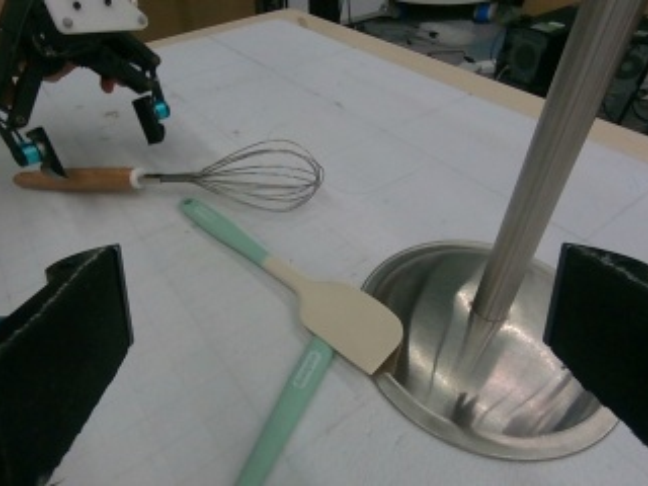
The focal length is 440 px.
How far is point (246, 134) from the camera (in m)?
0.44
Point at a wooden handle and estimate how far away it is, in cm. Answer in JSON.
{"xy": [98, 179], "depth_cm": 36.0}
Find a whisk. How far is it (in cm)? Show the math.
Location: (272, 185)
Endpoints: (17, 176), (322, 176)
Size in the image = 322 - 17 = 305 px
Physical size ≈ 26.9 cm
Distance from the camera = focal length · physical size / size in the image = 440 · 26.9 / 305 = 38.8 cm
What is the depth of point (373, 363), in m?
0.23
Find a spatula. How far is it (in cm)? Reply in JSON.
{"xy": [353, 325], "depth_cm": 24.9}
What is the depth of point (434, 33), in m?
2.43
